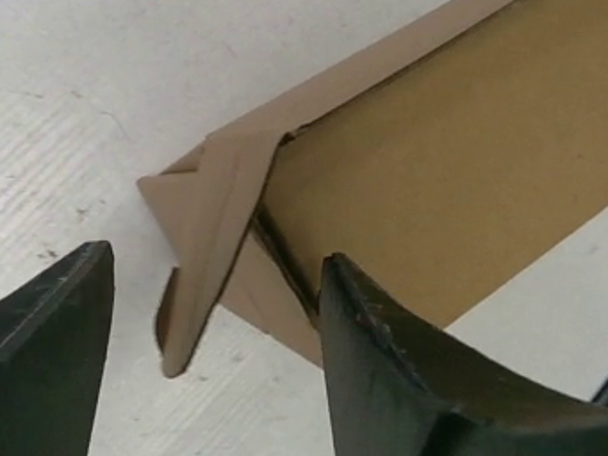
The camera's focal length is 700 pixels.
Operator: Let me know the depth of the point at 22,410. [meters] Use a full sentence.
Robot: The distance from the camera to the point at 22,410 is 0.093 m.
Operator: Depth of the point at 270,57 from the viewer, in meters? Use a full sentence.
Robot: The estimated depth of the point at 270,57 from the camera is 0.355 m.
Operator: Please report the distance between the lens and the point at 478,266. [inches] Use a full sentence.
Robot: Seen from the camera, the point at 478,266 lies at a depth of 7.9 in.
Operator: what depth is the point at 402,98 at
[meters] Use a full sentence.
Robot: The estimated depth of the point at 402,98 from the camera is 0.191 m.
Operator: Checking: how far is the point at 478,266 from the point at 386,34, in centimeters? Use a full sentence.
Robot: The vector from the point at 478,266 to the point at 386,34 has a length of 20.8 cm.
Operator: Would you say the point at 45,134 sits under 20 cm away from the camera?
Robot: No.
